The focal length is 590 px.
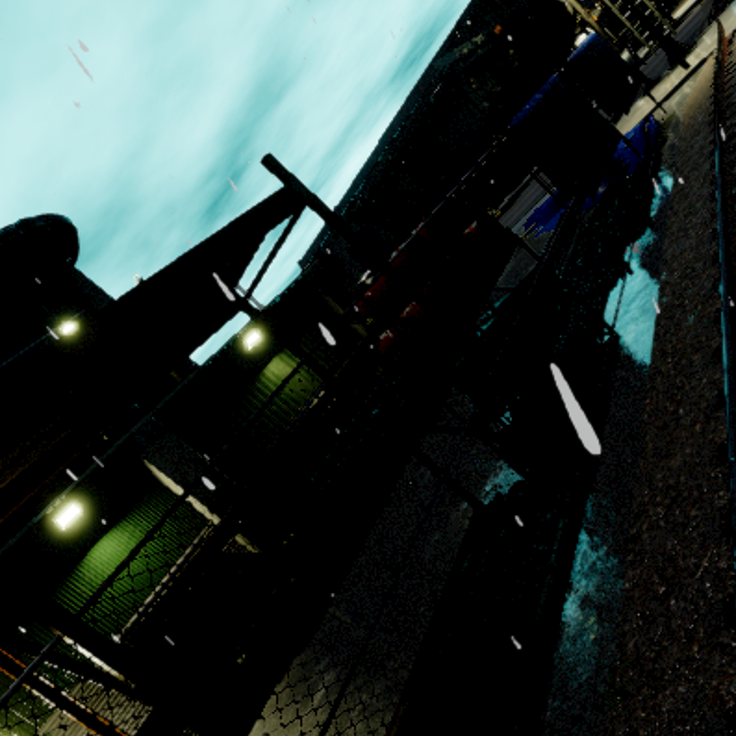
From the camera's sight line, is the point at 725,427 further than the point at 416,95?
No

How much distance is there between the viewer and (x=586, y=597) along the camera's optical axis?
4.90 m

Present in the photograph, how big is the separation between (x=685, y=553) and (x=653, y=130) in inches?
628

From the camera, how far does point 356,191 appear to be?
5435 centimetres

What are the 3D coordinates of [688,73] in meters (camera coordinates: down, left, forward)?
(-8.94, -9.98, 19.57)

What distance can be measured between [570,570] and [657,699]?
191 centimetres

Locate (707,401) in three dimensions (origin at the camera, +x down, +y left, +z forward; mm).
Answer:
(341, -3087, 5354)

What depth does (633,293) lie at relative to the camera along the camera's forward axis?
375 inches

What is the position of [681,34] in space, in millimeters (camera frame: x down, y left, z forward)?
(-16347, -15716, 31781)

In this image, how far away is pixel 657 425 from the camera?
5.92 metres

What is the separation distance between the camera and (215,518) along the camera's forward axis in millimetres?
12529

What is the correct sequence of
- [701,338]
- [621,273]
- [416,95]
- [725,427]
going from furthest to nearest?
[416,95] → [621,273] → [701,338] → [725,427]

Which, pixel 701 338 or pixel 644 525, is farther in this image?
pixel 701 338

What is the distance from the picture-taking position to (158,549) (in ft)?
38.4

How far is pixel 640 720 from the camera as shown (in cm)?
347

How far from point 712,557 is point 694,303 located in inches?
162

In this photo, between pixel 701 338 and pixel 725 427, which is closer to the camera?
pixel 725 427

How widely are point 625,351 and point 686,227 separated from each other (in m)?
2.70

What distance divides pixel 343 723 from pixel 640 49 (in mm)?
49787

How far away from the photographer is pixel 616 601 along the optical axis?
180 inches

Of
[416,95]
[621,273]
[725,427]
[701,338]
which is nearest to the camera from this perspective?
[725,427]

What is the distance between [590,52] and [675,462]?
46.8ft

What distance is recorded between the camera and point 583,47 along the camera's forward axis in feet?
52.8
